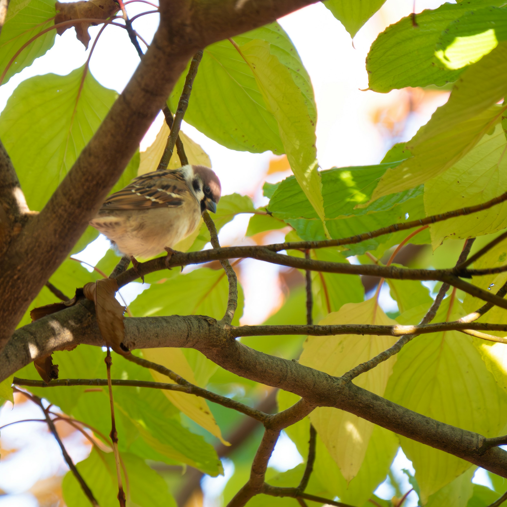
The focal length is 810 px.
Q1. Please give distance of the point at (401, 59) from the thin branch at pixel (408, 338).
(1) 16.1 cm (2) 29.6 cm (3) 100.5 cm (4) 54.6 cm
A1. (1) 16.1 cm

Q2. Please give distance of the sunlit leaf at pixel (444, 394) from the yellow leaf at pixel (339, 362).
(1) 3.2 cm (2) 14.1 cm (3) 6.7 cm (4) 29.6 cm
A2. (3) 6.7 cm

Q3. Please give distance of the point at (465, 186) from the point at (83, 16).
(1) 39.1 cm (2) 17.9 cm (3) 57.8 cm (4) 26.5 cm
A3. (4) 26.5 cm

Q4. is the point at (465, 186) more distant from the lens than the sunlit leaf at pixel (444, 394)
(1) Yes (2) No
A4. (2) No

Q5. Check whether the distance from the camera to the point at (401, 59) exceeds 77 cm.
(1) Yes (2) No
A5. (2) No

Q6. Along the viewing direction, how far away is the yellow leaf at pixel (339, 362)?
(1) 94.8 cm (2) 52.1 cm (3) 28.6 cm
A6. (2) 52.1 cm

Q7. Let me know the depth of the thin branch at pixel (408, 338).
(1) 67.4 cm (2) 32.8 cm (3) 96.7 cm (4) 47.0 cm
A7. (4) 47.0 cm

